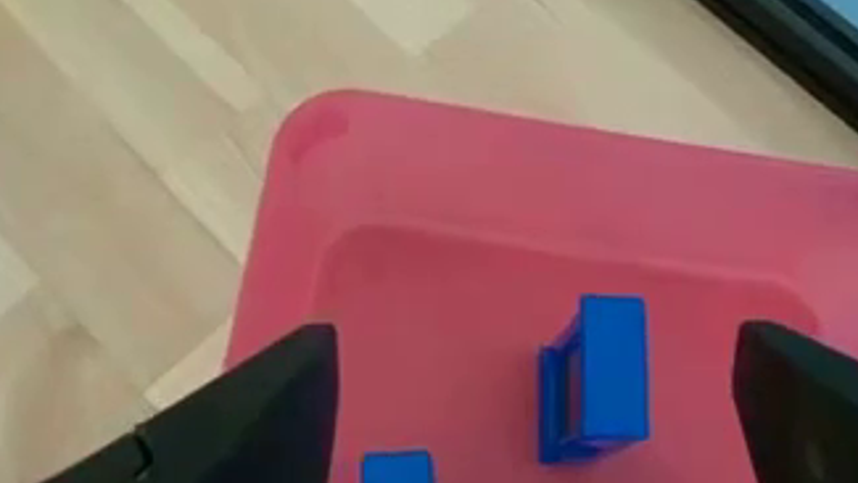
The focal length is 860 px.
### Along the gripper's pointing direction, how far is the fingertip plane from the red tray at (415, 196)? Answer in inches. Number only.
6.3

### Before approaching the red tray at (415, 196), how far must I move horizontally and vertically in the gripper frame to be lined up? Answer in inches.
left: 1.1, then down: 1.4

